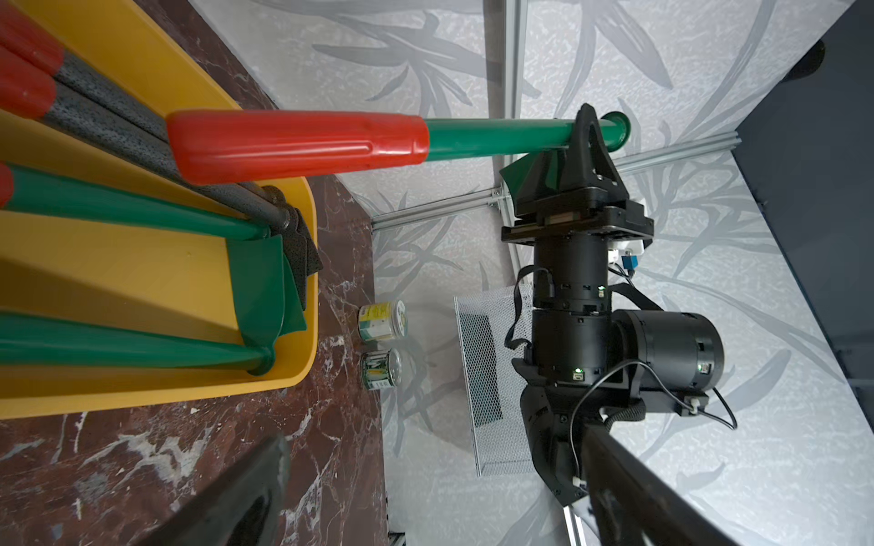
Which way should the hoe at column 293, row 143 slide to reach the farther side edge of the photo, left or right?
Right.
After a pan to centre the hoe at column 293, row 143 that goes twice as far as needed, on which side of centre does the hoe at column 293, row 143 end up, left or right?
Right.
